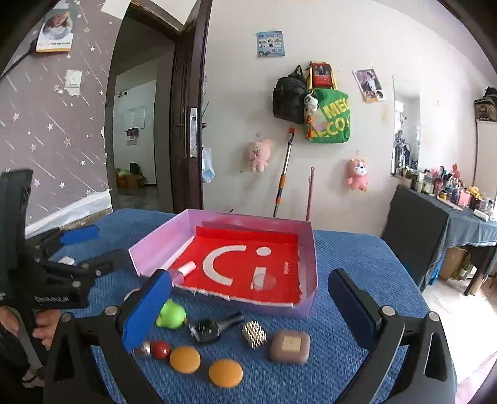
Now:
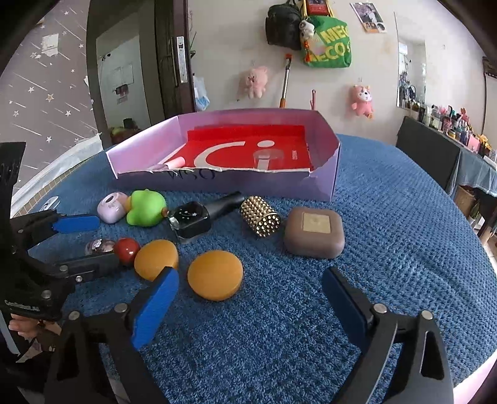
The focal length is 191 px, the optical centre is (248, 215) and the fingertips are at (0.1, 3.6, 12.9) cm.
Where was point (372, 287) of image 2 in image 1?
[323, 382]
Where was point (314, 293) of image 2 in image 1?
[284, 385]
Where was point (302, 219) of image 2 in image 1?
[282, 341]
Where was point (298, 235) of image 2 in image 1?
[278, 352]
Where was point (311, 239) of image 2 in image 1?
[286, 354]
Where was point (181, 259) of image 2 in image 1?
[200, 358]
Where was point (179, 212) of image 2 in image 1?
[198, 327]
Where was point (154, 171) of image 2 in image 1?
[175, 285]
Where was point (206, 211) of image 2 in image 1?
[217, 328]
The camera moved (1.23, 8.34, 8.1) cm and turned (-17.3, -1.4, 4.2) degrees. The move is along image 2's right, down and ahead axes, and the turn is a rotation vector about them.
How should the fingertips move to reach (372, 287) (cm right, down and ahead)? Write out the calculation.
Same point in image 1: (323, 382)
Lens distortion: too large to triangulate
Depth by eye ~ 11.2 cm
Right of the camera ~ 9.1 cm
Down from the camera ~ 5.3 cm
From the fingertips = (right, down, depth) - fingertips = (9.1, 5.3, 11.2) - (0.1, 3.6, 12.9) = (9.0, 1.7, -1.7) cm
Would closing now pinch that exact spot? no
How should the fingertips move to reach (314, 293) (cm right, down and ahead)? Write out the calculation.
Same point in image 1: (284, 385)
Lens distortion: too large to triangulate
Depth by eye ~ 11.7 cm
Right of the camera ~ 4.5 cm
Down from the camera ~ 5.3 cm
From the fingertips = (right, down, depth) - fingertips = (4.5, 5.3, 11.7) - (0.1, 3.6, 12.9) = (4.4, 1.7, -1.2) cm
Would closing now pinch that exact spot? maybe
